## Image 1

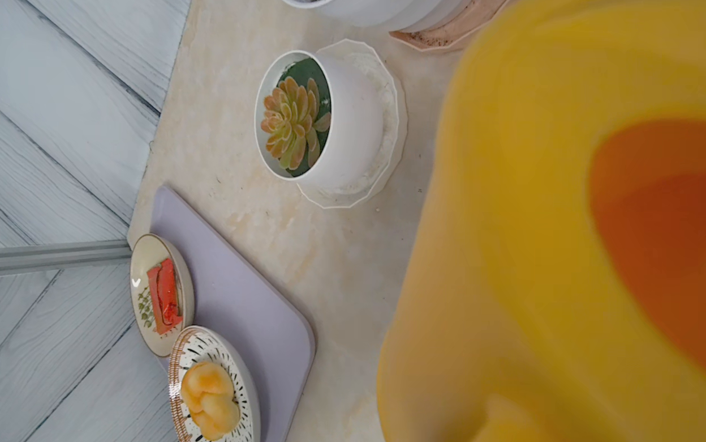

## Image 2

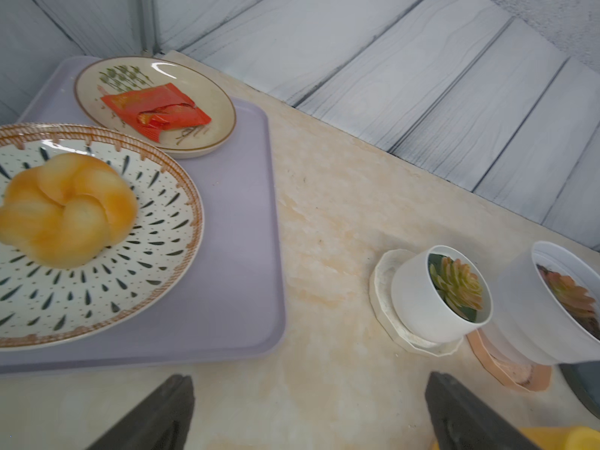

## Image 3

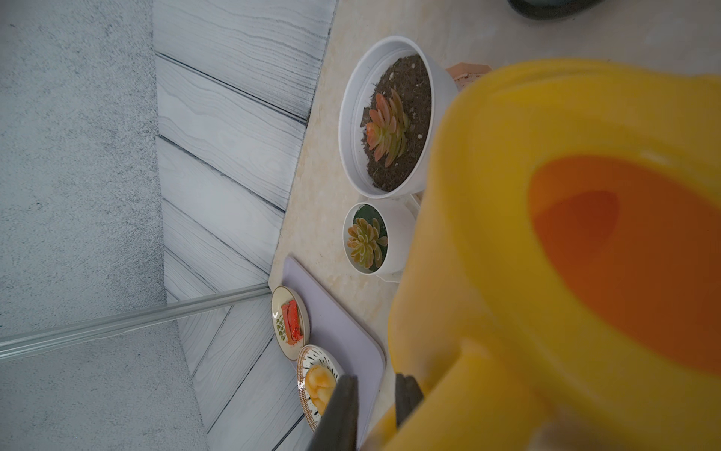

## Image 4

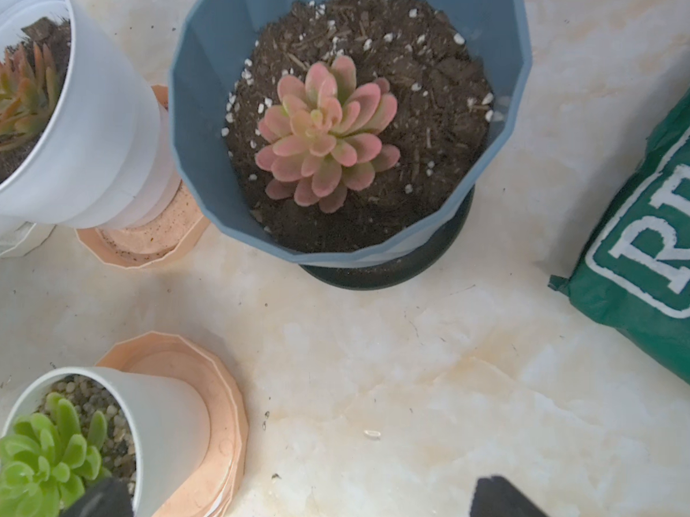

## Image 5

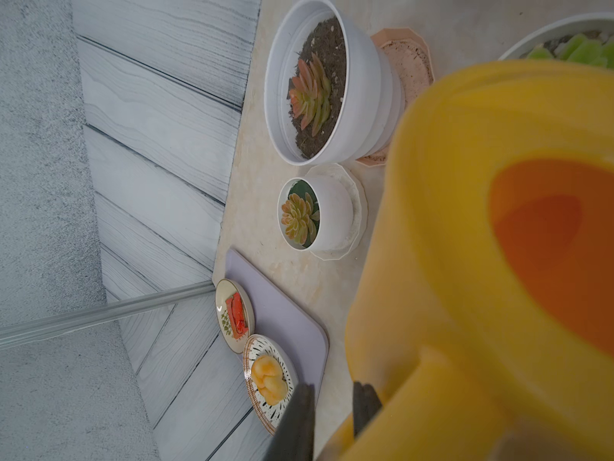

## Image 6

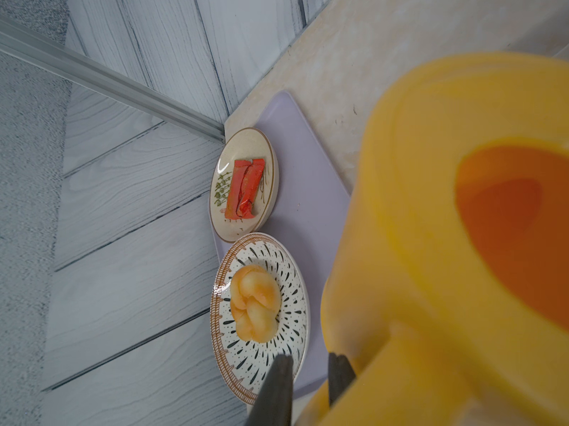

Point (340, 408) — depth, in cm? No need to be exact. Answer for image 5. That's 41 cm.
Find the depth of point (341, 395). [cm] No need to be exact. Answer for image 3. Close to 7 cm.
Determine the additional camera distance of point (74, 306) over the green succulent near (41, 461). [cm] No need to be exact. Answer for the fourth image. It's 14 cm deeper.
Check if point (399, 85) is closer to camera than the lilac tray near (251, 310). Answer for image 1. Yes
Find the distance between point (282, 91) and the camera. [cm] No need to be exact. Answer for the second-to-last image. Around 29 cm.
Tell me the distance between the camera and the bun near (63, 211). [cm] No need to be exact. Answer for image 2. The camera is 21 cm from the bun near (63, 211).
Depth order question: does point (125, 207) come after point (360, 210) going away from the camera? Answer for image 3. Yes
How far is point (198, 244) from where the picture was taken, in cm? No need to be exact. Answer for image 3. It's about 62 cm away.
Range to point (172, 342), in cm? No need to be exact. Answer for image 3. 64 cm.
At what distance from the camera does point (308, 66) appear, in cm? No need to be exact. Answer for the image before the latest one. Maybe 25 cm.
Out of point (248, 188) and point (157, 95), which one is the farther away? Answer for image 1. It's point (157, 95).
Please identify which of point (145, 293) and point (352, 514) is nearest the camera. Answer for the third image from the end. Point (352, 514).
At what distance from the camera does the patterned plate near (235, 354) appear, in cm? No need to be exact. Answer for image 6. Roughly 34 cm.
